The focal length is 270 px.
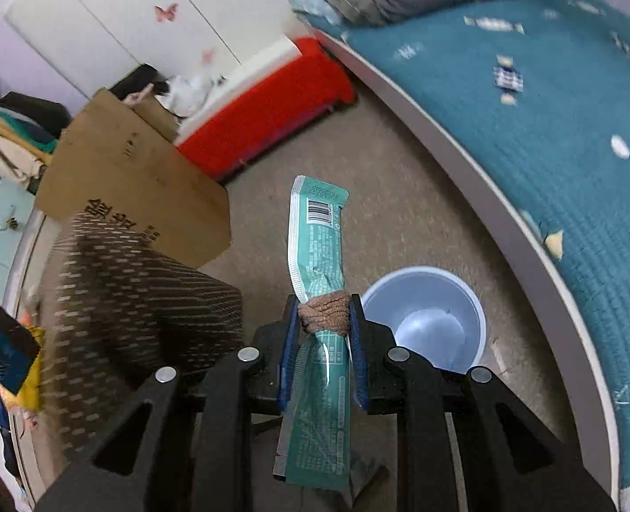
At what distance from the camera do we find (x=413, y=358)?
0.08m

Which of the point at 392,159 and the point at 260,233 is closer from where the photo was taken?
the point at 392,159

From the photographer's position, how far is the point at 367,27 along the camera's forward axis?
598 millimetres

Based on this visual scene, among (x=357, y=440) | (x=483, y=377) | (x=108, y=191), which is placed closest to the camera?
(x=483, y=377)

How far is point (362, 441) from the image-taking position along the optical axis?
61.5 cm

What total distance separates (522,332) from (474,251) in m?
0.27

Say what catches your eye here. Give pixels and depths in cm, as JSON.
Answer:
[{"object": "bench", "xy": [144, 298], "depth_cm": 23.6}, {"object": "teal wrapper", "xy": [317, 245], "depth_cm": 12.7}]

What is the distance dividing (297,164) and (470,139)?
89.4 cm

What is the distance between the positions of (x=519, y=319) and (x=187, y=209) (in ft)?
3.80

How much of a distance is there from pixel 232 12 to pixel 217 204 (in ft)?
3.14

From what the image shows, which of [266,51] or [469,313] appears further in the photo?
[266,51]

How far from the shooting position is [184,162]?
3.470 ft

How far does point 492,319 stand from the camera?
584 millimetres

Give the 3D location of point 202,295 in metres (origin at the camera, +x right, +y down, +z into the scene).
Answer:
(-0.155, 0.056, 0.353)

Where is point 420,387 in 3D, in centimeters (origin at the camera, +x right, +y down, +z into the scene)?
(2.8, 3.6, 6.4)

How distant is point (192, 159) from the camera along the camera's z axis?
1.12 meters

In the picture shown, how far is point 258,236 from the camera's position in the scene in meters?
1.09

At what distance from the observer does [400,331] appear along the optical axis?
2.184 ft
